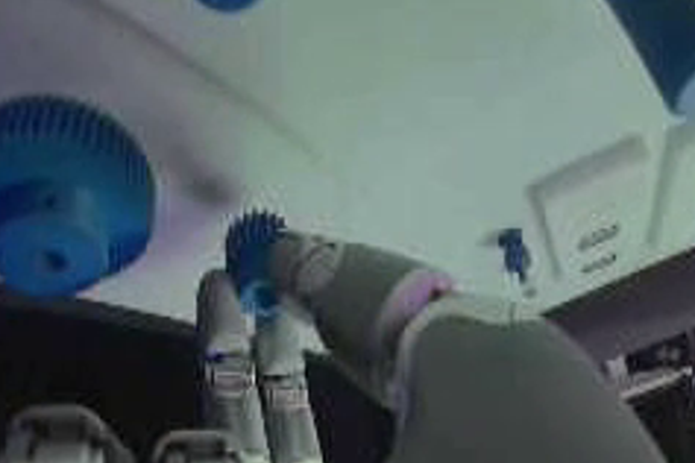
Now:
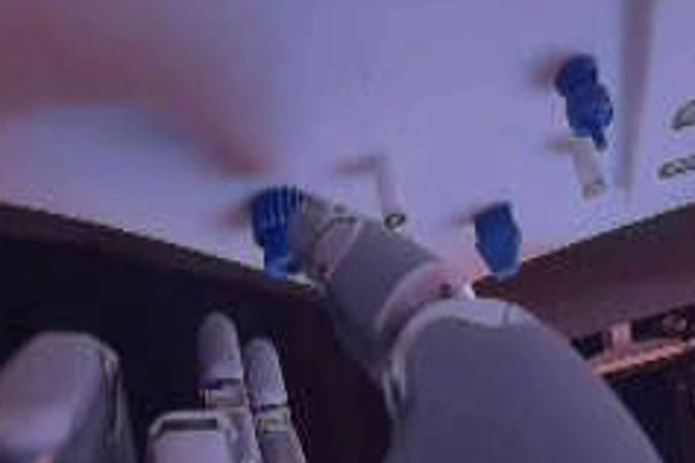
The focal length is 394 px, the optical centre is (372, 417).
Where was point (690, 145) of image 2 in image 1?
[598, 253]
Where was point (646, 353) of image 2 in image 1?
[643, 383]
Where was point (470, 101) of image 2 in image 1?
[445, 261]
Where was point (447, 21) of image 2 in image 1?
[428, 234]
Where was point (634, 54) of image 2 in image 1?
[542, 223]
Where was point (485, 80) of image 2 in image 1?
[452, 251]
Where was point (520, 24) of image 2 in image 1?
[469, 227]
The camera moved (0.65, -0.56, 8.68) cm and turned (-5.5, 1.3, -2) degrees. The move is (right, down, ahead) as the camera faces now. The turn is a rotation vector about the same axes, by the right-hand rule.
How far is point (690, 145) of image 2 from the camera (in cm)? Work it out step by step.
Match in image 1: (598, 253)
Lens distortion: too large to triangulate
Depth ≈ 11.2 cm
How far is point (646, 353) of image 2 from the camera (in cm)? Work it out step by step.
Match in image 1: (643, 383)
Lens distortion: too large to triangulate
Depth ≈ 123.8 cm
